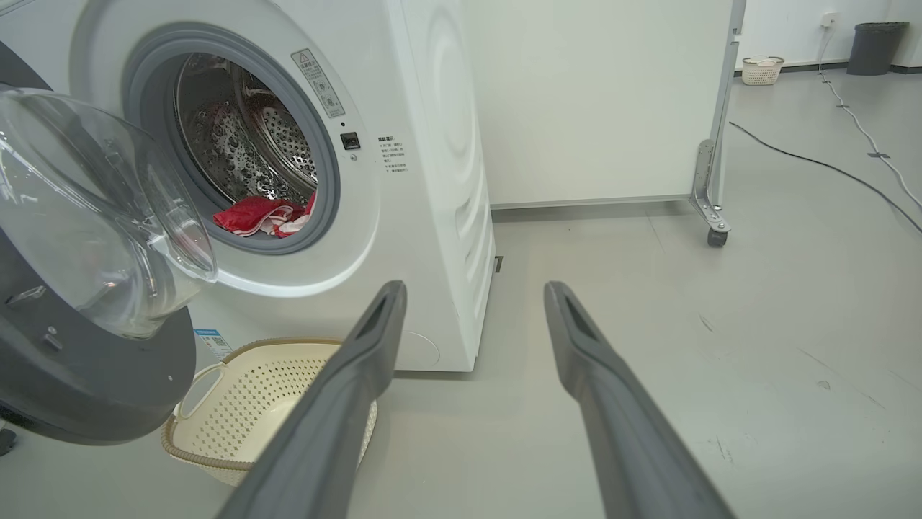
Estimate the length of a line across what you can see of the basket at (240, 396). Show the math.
Physical size ≈ 22.5 cm
Opposite edges: (192, 463), (283, 338)
Size in pixels = √((283 - 192)² + (463 - 338)²) = 155 px
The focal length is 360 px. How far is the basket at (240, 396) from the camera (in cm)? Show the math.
Depth = focal length × physical size / size in pixels = 360 × 22.5 / 155 = 52.3 cm
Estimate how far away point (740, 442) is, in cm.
48.9
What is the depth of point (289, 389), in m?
0.67
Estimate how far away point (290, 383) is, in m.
0.66
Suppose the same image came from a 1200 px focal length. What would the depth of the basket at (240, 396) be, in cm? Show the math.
Depth = focal length × physical size / size in pixels = 1200 × 22.5 / 155 = 174.2 cm
